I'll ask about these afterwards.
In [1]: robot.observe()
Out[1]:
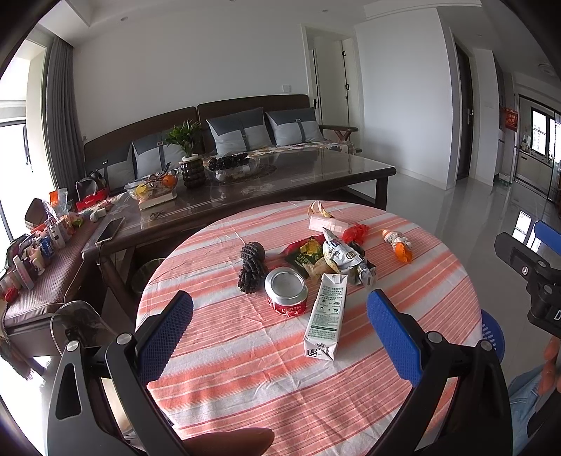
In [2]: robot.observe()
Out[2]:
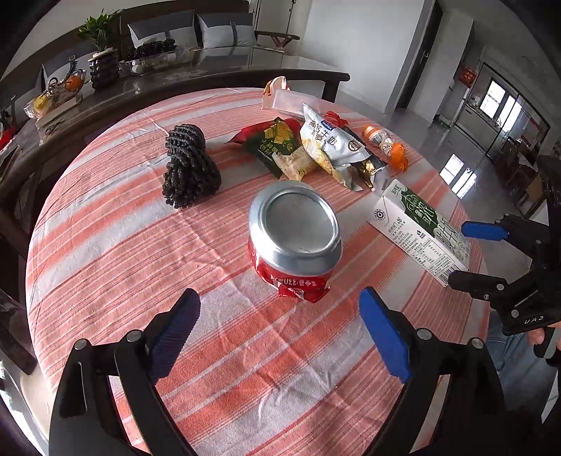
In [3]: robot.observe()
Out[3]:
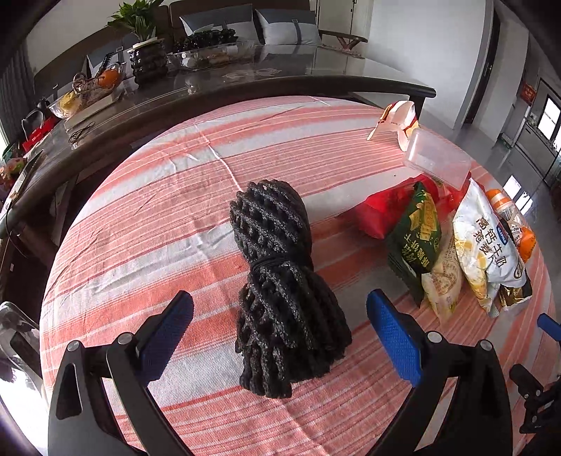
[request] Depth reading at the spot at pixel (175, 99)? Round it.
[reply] The camera sees the spot at pixel (175, 99) at a depth of 10in.
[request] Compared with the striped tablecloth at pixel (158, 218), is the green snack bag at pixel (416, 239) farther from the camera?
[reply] No
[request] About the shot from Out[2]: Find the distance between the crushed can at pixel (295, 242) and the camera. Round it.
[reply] The depth of the crushed can at pixel (295, 242) is 5in.
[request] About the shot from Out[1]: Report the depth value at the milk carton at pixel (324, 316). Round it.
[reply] The camera is separated from the milk carton at pixel (324, 316) by 10in.
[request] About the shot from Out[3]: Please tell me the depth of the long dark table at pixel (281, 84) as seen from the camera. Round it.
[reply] The depth of the long dark table at pixel (281, 84) is 12in.
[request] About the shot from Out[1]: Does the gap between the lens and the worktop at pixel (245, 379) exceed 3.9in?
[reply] Yes
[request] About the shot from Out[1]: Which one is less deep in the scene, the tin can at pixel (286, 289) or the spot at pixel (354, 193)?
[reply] Depth-wise, of the tin can at pixel (286, 289) and the spot at pixel (354, 193), the nearer is the tin can at pixel (286, 289).
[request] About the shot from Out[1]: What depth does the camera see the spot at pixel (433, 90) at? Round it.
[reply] The spot at pixel (433, 90) lies at roughly 60in from the camera.
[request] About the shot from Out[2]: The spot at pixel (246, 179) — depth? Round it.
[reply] The camera is separated from the spot at pixel (246, 179) by 9in.
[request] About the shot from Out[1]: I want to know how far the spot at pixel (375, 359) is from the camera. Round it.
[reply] The depth of the spot at pixel (375, 359) is 9in.
